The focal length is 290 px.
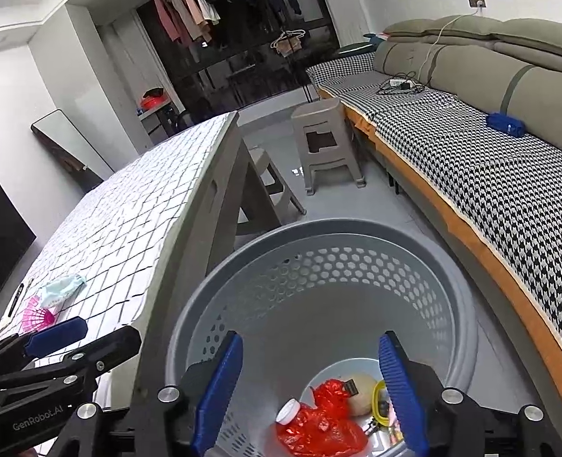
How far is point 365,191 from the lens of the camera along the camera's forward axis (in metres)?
1.625

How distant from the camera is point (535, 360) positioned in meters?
0.420

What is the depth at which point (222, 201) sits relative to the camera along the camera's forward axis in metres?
0.598

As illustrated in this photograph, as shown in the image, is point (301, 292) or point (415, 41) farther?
point (415, 41)

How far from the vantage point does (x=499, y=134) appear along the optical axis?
0.833 meters

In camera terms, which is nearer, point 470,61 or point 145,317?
point 145,317

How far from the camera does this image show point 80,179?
2146mm

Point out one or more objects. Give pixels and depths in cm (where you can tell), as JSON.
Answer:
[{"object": "pale blue wrapper", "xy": [61, 288], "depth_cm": 35.2}, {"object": "white-capped bottle", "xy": [288, 411], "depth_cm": 32.2}, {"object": "red plastic bag", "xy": [320, 432], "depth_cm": 28.4}, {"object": "pink shuttlecock", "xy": [38, 318]}, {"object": "grey perforated bin", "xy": [323, 242], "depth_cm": 32.0}]

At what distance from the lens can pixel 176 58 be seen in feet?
10.423

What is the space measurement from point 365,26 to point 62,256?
3.892 meters

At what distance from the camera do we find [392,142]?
1.082m

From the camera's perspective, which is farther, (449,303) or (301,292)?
(301,292)

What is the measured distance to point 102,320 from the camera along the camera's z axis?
285 millimetres

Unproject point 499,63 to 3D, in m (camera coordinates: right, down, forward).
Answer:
(0.956, -0.827, 0.897)

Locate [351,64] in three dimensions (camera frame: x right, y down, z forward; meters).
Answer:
(0.629, -1.625, 2.451)

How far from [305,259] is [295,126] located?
4.657 feet

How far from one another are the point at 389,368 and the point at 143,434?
3.37 inches

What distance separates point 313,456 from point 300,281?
222 millimetres
